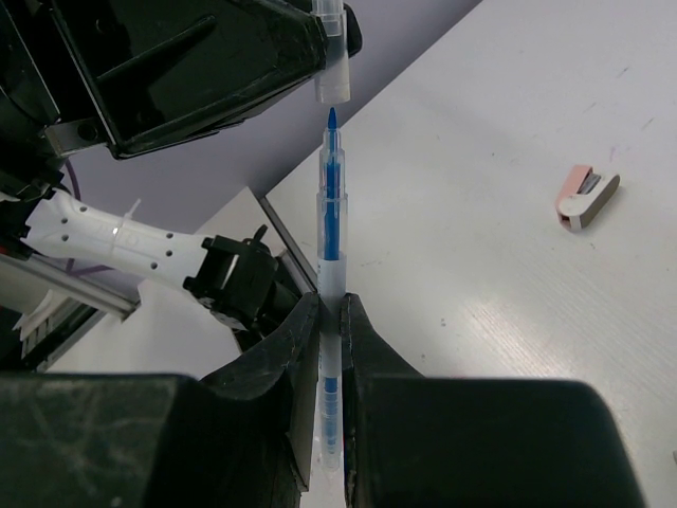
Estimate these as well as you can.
What's the camera depth reading for the spot at (37, 188)? Tell me briefly.
Roughly 0.258 metres.
How do the spot at (369, 351) and the spot at (431, 259) compare, which is closer to the camera? Tell me briefly.
Looks like the spot at (369, 351).
Give me the direct distance from the spot at (369, 351) to the spot at (270, 483). Answer in a sentence.
That's roughly 0.036 metres.
Compute the depth of the spot at (79, 304) in camera coordinates. Answer in a sentence.
The depth is 0.828 metres.
What's the 3D distance the spot at (431, 259) to the spot at (79, 304)? Answer in a sentence.
It comes to 0.733 metres.
What's the distance from my viewpoint to the spot at (270, 483)? Tell me briefly.
Approximately 0.061 metres.
The spot at (626, 387) further away than the spot at (363, 279)?
No
